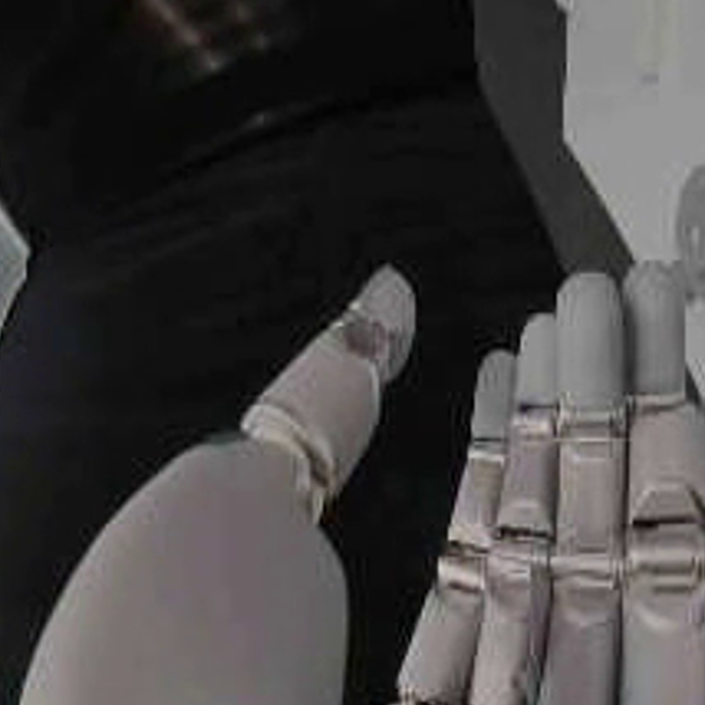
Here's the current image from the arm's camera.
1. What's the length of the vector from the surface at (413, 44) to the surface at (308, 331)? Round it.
Roughly 52 centimetres.
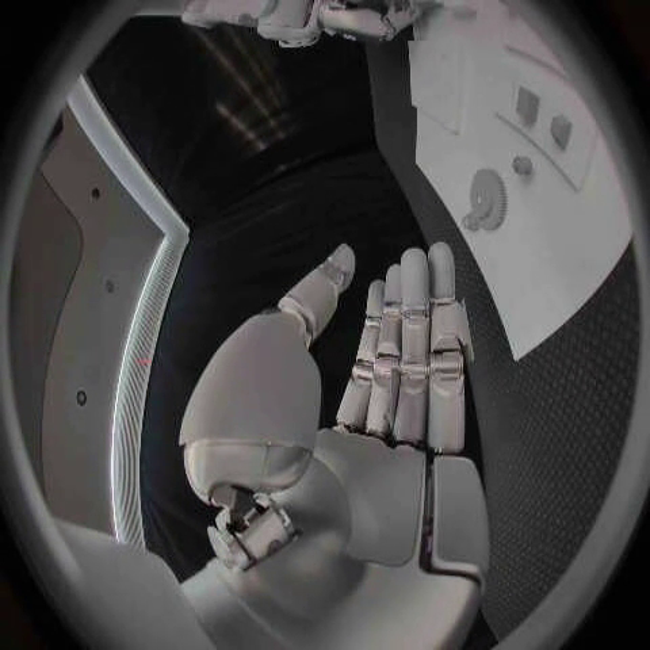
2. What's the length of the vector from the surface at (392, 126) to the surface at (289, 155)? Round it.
Roughly 69 centimetres.
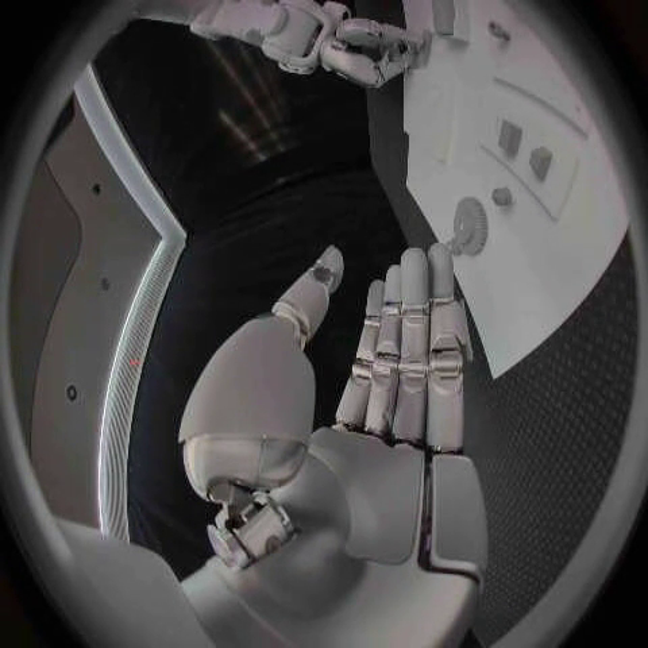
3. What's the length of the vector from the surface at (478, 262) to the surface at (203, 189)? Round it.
Roughly 134 centimetres.
